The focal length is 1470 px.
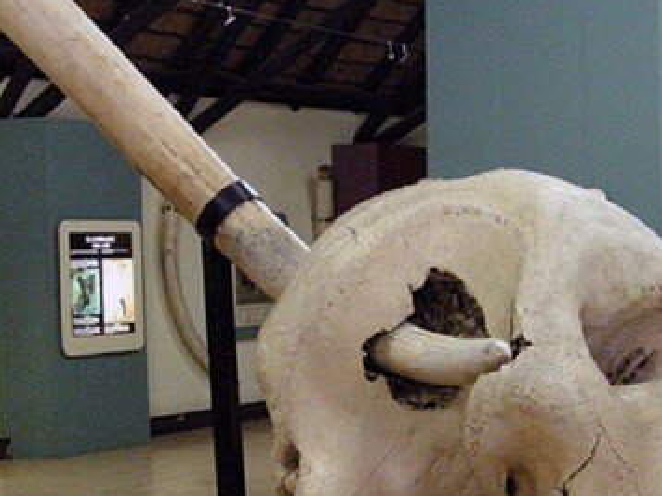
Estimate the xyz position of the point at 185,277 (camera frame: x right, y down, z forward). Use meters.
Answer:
(-1.32, 0.27, 13.40)

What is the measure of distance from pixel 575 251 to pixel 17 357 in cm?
1025

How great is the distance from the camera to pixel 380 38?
1521cm

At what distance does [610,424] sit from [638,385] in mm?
128

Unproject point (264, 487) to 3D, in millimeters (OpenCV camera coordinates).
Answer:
(-434, 1572, 9582)

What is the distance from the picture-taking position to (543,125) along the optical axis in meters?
8.23

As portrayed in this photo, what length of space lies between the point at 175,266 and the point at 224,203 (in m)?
11.0

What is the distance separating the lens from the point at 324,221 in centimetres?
1523

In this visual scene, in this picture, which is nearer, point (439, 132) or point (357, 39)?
point (439, 132)

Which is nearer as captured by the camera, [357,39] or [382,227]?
[382,227]

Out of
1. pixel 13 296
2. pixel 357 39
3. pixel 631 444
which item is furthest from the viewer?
pixel 357 39

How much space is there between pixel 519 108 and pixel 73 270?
15.5 feet

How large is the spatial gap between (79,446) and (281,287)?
10.0m

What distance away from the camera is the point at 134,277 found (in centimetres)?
1245

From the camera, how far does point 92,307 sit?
39.5ft

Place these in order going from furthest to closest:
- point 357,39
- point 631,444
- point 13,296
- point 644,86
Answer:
point 357,39
point 13,296
point 644,86
point 631,444

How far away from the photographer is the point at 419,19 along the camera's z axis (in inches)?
606

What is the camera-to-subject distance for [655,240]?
1.88 metres

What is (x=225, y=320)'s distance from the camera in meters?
2.40

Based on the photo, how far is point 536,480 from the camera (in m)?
1.71

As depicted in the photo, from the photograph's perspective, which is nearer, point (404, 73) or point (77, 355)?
point (77, 355)

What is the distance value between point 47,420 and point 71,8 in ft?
32.0

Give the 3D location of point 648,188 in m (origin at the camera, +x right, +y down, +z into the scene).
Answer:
(1.70, -0.32, 7.83)
